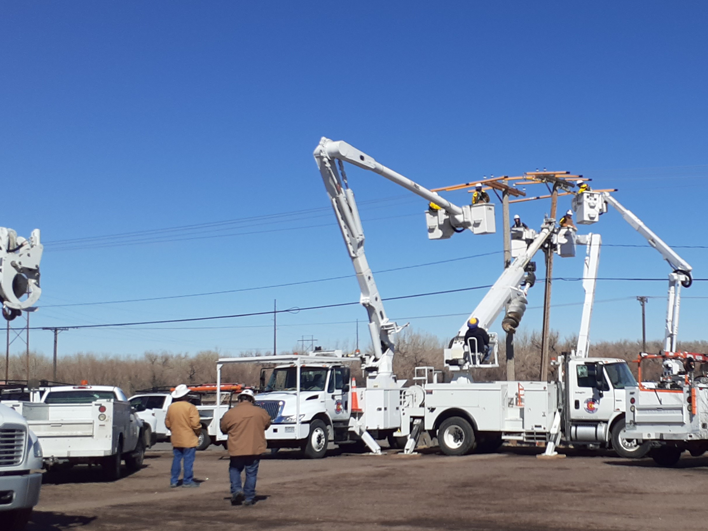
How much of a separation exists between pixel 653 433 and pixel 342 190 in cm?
1002

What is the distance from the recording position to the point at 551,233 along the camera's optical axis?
88.9ft

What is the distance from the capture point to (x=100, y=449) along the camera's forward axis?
51.5 feet

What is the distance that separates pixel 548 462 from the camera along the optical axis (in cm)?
1988

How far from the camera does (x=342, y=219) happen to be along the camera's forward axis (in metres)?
23.4

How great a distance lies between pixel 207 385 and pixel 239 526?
27.6 meters

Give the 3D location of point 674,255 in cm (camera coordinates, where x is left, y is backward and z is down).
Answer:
(-1027, -2777, -31)

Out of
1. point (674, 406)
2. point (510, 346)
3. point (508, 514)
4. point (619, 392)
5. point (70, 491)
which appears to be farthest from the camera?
point (510, 346)

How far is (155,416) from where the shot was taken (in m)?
27.4

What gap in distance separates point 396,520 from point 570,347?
141 ft

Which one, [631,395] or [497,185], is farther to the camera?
[497,185]

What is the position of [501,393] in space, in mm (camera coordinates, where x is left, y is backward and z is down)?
(-3658, -21542, 3166)

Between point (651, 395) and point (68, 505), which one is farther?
point (651, 395)

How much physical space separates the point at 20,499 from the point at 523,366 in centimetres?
5388

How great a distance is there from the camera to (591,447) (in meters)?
23.0

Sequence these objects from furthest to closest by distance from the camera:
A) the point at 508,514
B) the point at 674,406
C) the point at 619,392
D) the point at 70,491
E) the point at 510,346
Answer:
the point at 510,346, the point at 619,392, the point at 674,406, the point at 70,491, the point at 508,514

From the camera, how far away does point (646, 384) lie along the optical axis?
846 inches

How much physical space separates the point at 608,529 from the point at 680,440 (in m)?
8.41

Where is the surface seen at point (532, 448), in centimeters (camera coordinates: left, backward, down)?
(-506, -2470, 521)

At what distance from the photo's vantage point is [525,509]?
11.7 metres

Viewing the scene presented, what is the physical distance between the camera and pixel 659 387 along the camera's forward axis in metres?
19.1

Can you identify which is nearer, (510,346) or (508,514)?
(508,514)

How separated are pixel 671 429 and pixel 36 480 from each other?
42.4 ft
